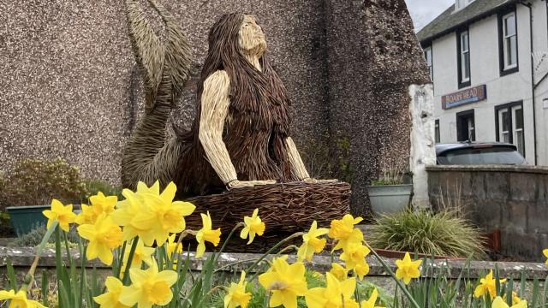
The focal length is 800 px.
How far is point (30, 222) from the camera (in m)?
7.000
